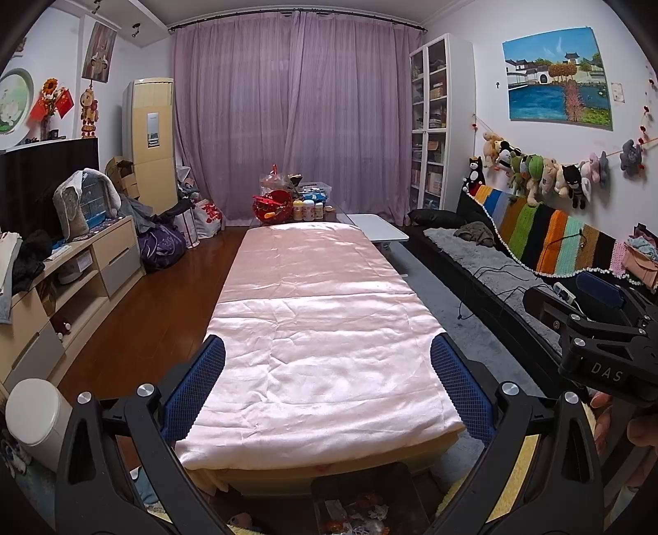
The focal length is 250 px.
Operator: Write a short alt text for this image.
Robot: A gripper reaches into a living room toward a long table covered with a shiny pale pink cloth.
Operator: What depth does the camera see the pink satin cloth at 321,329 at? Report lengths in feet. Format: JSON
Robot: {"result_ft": 1.8}
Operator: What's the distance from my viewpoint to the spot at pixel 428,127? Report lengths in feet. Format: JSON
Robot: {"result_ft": 6.7}
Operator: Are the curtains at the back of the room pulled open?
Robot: No, the curtains are drawn closed.
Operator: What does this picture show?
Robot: It shows a wide view of a lived-in room with a cloth-covered table in the middle, a dark sofa on the right, a low wooden cabinet with a TV on the left, and purple curtains at the back, with black gripper parts in the foreground.
